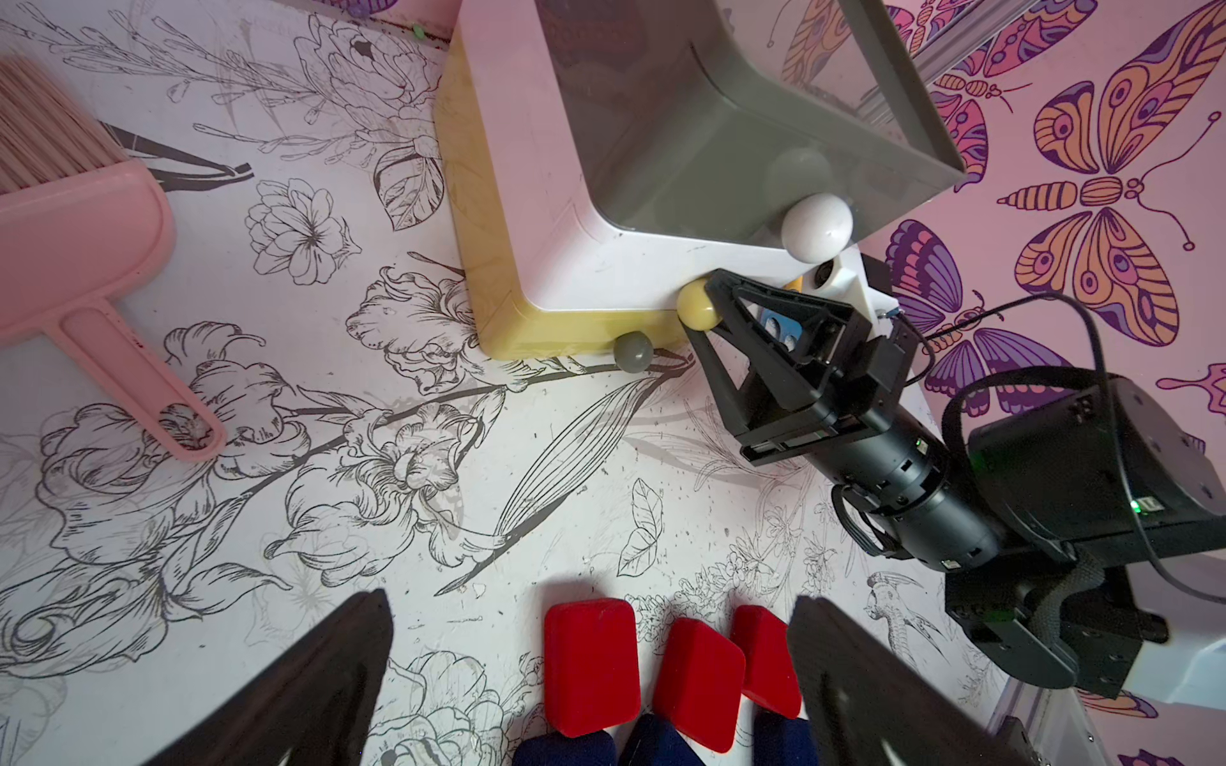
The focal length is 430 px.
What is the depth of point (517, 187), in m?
0.223
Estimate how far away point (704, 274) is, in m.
0.239
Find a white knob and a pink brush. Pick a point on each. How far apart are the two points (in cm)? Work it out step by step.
White knob: at (819, 216), depth ≈ 18.8 cm
Pink brush: at (87, 225), depth ≈ 19.7 cm
Difference across the image ≈ 33.2 cm
Depth difference = 19.7 - 18.8 = 0.9 cm
Distance = √(difference across the image² + depth difference²) = √(33.2² + 0.9²) = 33.2 cm
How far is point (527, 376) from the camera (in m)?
0.297
